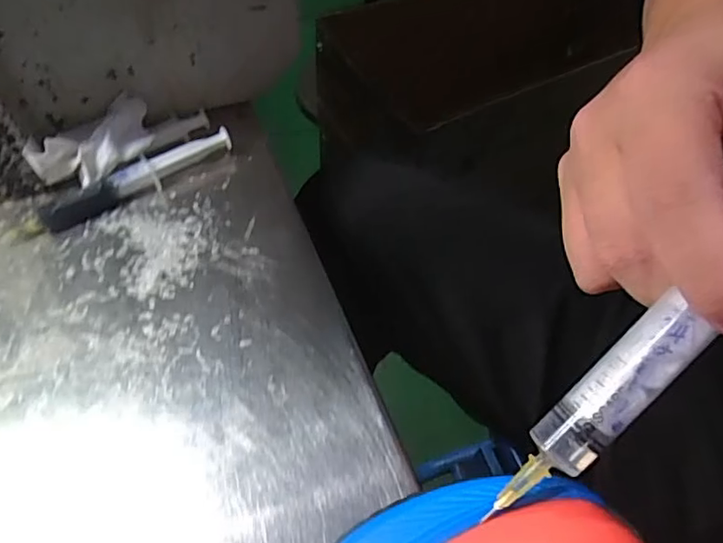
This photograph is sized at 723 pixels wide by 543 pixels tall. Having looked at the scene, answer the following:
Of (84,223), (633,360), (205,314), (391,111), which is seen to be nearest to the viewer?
(633,360)

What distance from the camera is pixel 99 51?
36.3 centimetres

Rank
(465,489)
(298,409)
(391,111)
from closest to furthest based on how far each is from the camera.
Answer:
(465,489) → (298,409) → (391,111)

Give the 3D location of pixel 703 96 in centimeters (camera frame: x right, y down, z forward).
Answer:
(9.3, -4.8, 15.6)

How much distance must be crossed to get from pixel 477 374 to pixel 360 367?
0.603 feet

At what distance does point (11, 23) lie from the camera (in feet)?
1.066

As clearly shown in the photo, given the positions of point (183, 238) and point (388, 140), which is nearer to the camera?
point (183, 238)

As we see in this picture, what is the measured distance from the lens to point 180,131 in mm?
405

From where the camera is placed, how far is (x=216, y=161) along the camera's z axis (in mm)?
415

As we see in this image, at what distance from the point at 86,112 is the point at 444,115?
3.228ft

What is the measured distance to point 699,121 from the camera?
0.498ft

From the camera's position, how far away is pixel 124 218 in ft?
1.214

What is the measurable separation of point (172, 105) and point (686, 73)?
35.2 cm

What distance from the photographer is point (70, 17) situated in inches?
13.31

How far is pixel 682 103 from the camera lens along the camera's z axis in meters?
0.156

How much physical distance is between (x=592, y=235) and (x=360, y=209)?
305mm

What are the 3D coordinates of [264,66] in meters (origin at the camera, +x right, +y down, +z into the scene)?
(-0.075, -0.159, 0.426)

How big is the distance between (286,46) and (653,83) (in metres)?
0.322

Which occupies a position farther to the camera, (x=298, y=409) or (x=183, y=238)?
(x=183, y=238)

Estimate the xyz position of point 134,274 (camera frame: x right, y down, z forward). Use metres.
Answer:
(-0.141, 0.002, 0.345)

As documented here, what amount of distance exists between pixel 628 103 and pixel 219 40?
0.314m

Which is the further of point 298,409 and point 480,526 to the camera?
point 298,409

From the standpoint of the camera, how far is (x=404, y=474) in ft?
0.927
